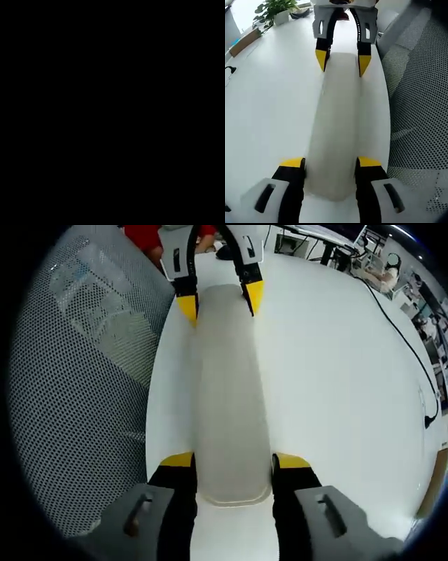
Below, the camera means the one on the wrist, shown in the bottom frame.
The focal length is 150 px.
Operator: What distance separates the case seen at (232,393) from the camera in metres?
Robot: ~0.11 meters
Operator: What distance separates the spot at pixel (150,299) from the camera in metres?
Robot: ~0.17 meters
Operator: What distance separates the spot at pixel (139,338) from the camera in metres?
Robot: ~0.16 meters
